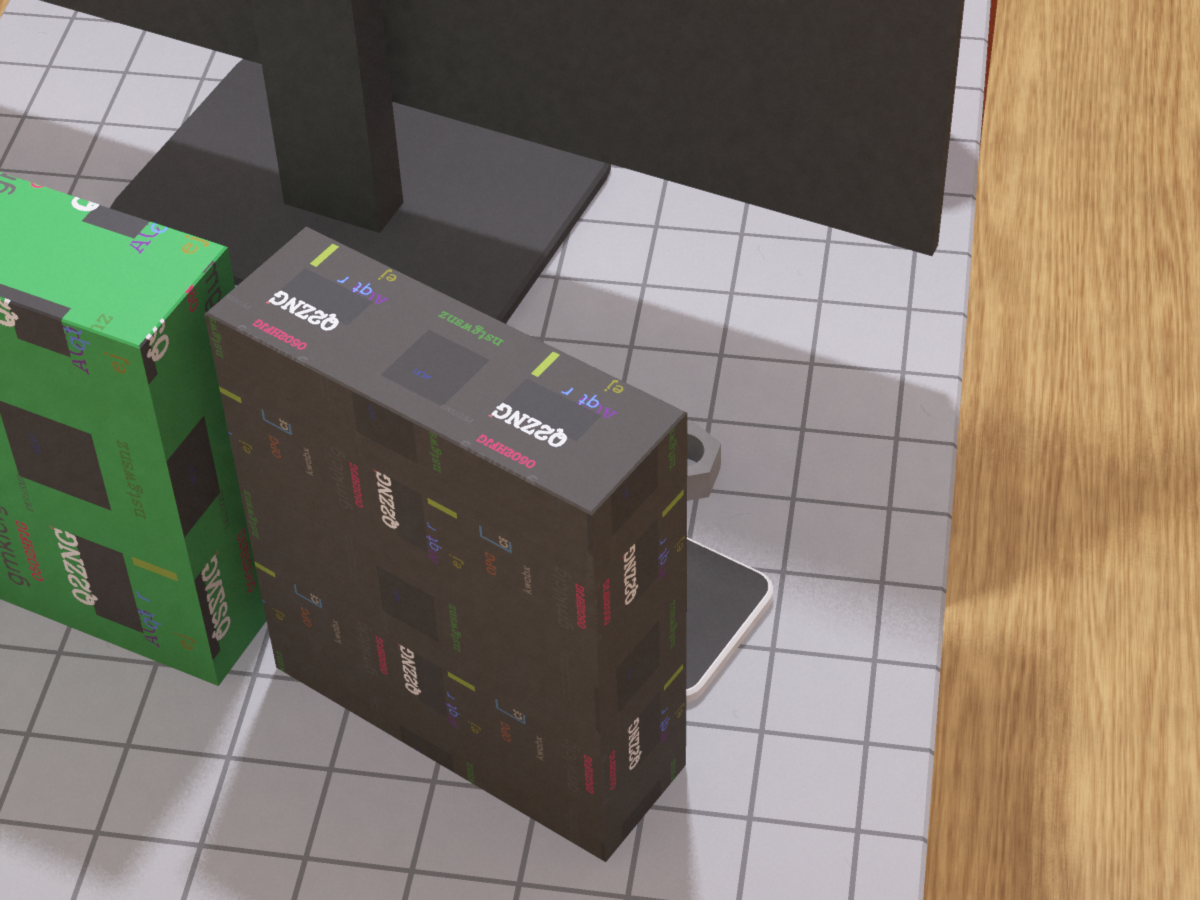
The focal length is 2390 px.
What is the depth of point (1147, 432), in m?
2.207
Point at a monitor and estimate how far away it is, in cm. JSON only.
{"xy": [556, 79], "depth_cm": 110.2}
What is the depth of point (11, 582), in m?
1.032
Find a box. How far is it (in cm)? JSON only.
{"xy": [463, 534], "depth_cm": 85.3}
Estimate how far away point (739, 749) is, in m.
0.985
